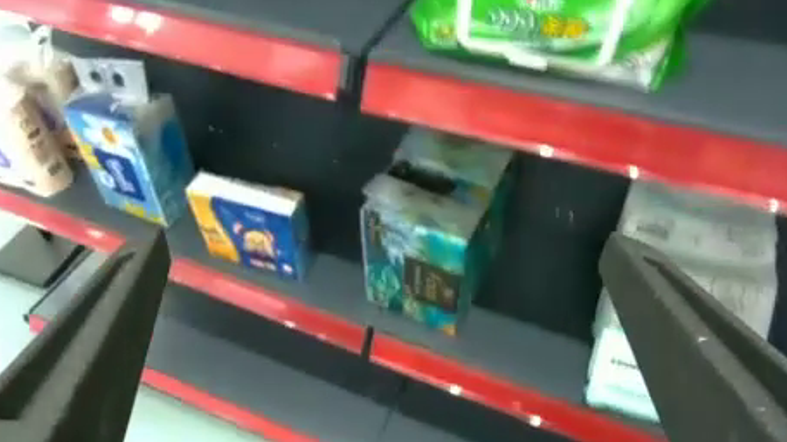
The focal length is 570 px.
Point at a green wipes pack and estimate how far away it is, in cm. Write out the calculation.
Pixel: (579, 18)
Opposite edges: (413, 23), (687, 23)
Apparent span = 687 - 413 = 274 px
Physical span: about 19.2 cm
Depth = focal length * physical span / apparent span = 570 * 19.2 / 274 = 39.9 cm
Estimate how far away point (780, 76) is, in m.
0.43
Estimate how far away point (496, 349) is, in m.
0.73
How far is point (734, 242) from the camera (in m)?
0.69
